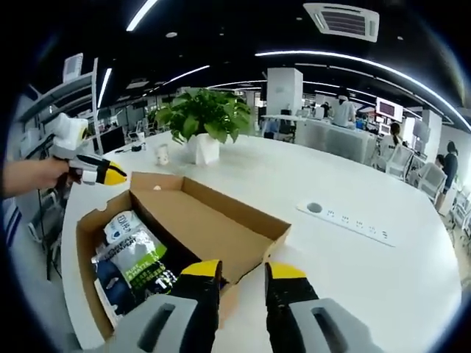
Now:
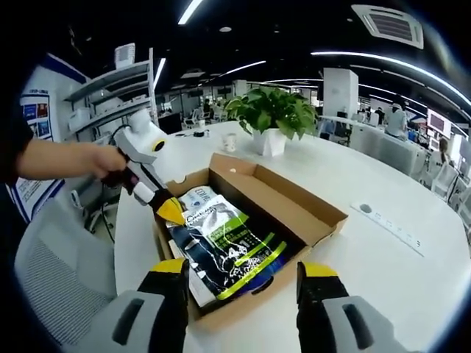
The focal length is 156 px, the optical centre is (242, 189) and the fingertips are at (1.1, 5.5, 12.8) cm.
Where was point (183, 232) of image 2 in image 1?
[104, 269]
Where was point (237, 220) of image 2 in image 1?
[153, 253]
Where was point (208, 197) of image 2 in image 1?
[128, 225]
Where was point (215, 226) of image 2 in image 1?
[133, 261]
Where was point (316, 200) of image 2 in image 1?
[251, 212]
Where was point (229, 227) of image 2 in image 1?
[146, 262]
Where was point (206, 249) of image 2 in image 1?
[125, 289]
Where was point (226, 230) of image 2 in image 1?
[143, 266]
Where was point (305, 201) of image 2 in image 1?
[239, 214]
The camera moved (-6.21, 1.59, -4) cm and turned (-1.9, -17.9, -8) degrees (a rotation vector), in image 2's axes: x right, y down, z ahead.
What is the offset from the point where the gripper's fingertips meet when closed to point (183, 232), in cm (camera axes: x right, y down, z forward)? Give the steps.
In image 1: (104, 269)
Lens distortion: too large to triangulate
Depth by eye ≈ 22.1 cm
Right of the camera ≈ -9.1 cm
Down from the camera ≈ 6.5 cm
From the fingertips = (right, down, depth) − fingertips = (-9.1, 6.5, 22.1) − (1.1, 5.5, 12.8) = (-10.2, 1.0, 9.3) cm
Would closing now pinch that exact spot? no
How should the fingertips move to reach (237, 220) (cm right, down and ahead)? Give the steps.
In image 1: (153, 253)
Lens distortion: too large to triangulate
Depth by eye ≈ 24.4 cm
Right of the camera = (x − centre x) × depth ÷ focal length = (237 − 242) × 24.4 ÷ 156 = -0.8 cm
Down from the camera = (y − centre y) × depth ÷ focal length = (220 − 189) × 24.4 ÷ 156 = 4.8 cm
From the fingertips = (right, down, depth) − fingertips = (-0.8, 4.8, 24.4) − (1.1, 5.5, 12.8) = (-1.9, -0.7, 11.6) cm
Would closing now pinch that exact spot? no
